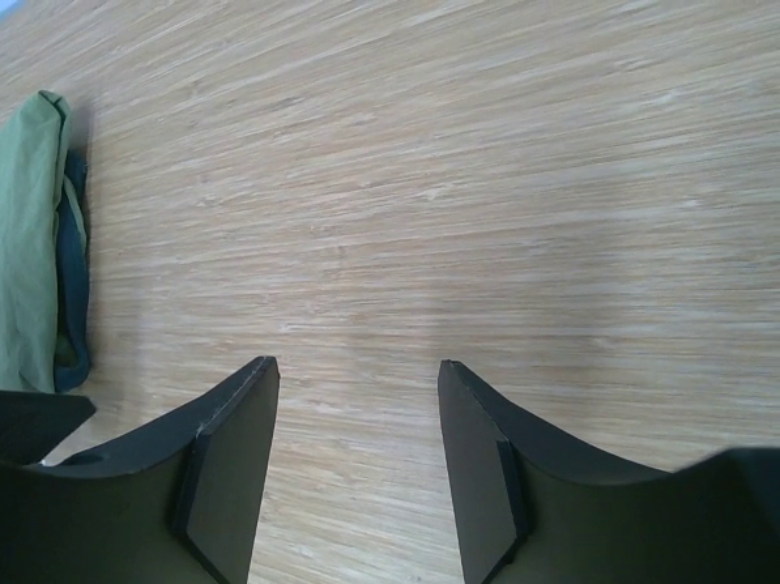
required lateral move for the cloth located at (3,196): Left
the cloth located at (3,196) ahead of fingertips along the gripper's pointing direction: 0.23 meters
